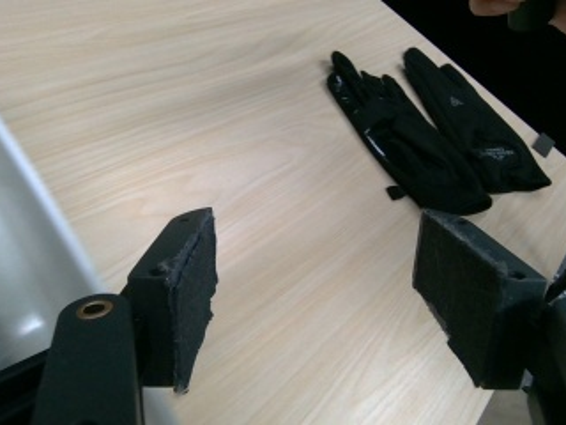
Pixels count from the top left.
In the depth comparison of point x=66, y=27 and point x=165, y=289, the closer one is point x=165, y=289.
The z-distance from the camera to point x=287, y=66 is 15.6 inches.
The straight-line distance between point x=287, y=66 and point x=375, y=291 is 9.7 inches.
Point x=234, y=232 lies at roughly 10.7 inches from the camera.
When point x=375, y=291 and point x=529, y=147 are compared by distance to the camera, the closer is point x=375, y=291.
